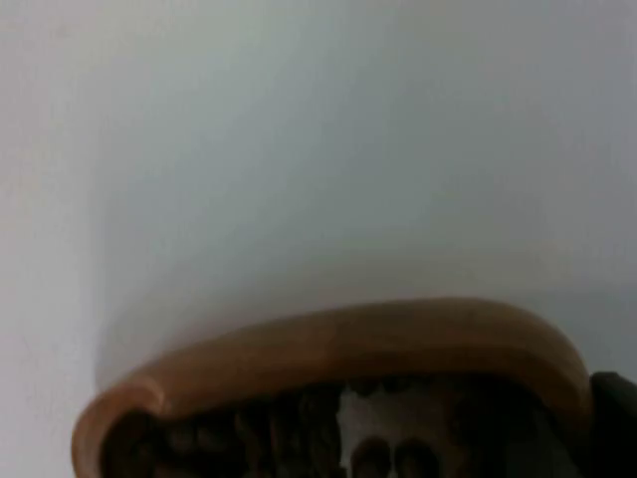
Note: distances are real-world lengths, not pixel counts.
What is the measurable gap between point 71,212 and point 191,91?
0.111 ft

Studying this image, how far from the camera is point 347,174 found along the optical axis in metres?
0.119

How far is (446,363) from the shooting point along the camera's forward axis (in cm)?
10.9

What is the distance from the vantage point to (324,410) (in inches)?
4.57

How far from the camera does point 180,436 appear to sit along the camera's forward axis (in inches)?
4.63

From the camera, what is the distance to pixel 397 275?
123 millimetres

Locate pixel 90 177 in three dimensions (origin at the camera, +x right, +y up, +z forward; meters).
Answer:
(-0.044, 0.015, 0.119)

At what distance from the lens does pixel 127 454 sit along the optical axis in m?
0.119

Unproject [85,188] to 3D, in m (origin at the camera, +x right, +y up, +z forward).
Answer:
(-0.045, 0.013, 0.120)

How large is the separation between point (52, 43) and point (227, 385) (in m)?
0.072

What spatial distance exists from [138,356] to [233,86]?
0.190 feet

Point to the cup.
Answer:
(328,349)

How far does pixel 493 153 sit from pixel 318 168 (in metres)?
0.034

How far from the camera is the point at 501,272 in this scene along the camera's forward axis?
0.403 ft

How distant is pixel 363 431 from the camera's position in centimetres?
11.7
